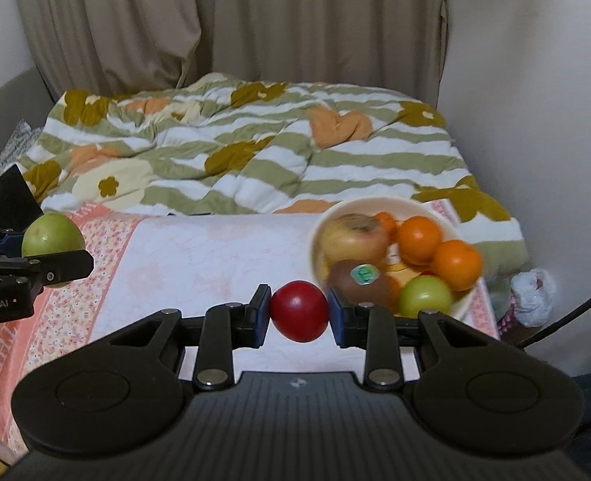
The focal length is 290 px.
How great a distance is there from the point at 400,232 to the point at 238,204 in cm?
40.3

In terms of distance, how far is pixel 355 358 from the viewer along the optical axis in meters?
0.27

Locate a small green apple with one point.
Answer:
[425,295]

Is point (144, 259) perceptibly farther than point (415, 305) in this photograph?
Yes

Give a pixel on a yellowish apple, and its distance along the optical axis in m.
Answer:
(352, 236), 0.285 m

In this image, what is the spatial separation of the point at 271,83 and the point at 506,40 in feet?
3.22

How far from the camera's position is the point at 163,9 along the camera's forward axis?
2.805 feet

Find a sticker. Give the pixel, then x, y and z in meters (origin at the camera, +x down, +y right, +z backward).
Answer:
[365,274], at (0.030, 0.061, -0.250)

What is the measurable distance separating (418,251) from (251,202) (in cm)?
42.0

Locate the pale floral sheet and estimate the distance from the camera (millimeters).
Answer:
(199,264), 347 millimeters

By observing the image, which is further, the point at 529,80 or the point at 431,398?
the point at 529,80

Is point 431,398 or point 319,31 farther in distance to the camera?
point 319,31

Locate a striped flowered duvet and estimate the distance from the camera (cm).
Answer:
(254, 158), 70.9 cm

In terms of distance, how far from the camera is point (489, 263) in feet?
1.55

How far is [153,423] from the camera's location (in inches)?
1.62

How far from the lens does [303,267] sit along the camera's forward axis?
342 mm

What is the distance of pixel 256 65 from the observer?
1225mm

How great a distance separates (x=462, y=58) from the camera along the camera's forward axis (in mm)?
852

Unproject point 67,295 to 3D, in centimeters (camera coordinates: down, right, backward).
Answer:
(8.1, -31.3, -30.9)

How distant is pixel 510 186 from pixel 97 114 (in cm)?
145.3

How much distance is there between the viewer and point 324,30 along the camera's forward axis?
3.438ft

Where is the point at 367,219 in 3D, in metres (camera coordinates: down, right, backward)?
(-0.022, 0.076, -0.301)
